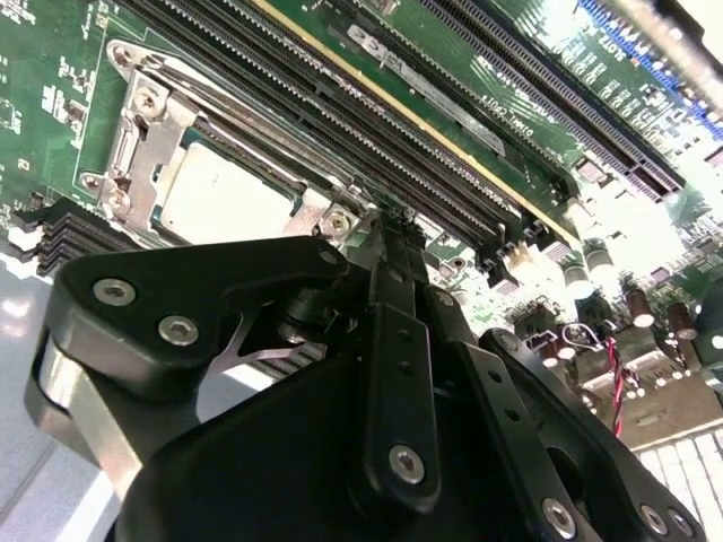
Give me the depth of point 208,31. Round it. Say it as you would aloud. five inches
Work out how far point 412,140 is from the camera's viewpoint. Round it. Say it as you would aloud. five inches
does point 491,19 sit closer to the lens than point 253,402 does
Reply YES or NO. NO
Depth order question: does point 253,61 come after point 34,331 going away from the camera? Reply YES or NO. NO
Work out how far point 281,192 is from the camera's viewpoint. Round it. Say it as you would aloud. six inches
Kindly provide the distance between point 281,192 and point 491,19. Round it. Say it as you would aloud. three inches
